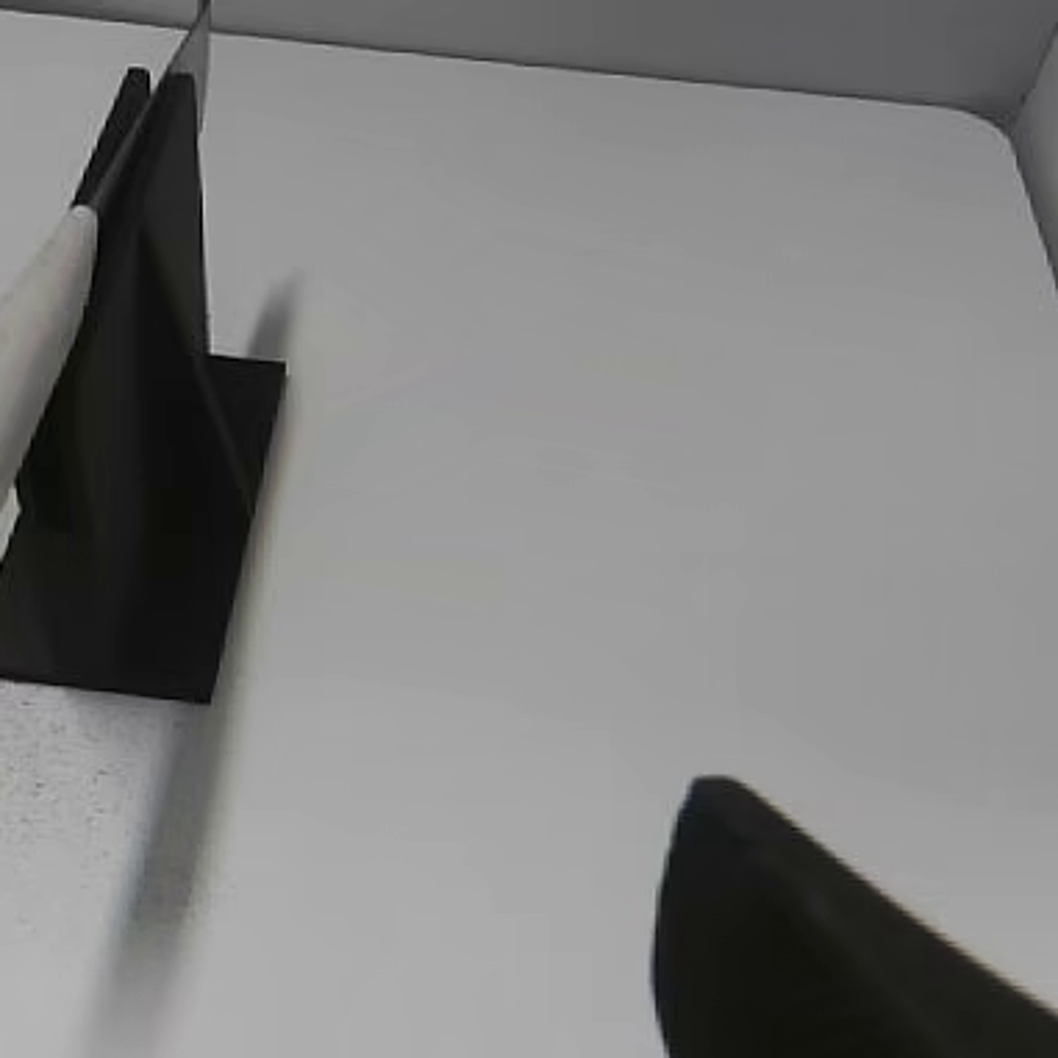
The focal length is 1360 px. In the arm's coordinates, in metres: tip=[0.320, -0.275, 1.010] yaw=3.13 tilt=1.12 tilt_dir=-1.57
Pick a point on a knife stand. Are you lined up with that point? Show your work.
Knife stand: pixel (145, 487)
Going straight down, the gripper lands: below the picture
Error right in the picture ≈ -0.053 m
Error up in the picture ≈ 0.237 m
Picture right, in the arm's axes = (cos(yaw), sin(yaw)) = (cos(3.13), sin(3.13)) = (-1.000, 0.012)
Picture up, in the arm's axes = (-sin(yaw), cos(yaw)) = (-0.012, -1.000)
Move = error right × picture right + error up × picture up = -0.053 × (-1.000, 0.012) + 0.237 × (-0.012, -1.000) = (0.050, -0.238) m
New position = tip + move = (0.320, -0.275) + (0.050, -0.238) = (0.370, -0.513) m
Length of the move = √(0.050² + (-0.238)²) = 0.243 m
Lined up (within 0.02 m)? 0.243 ≥ 0.02, so no
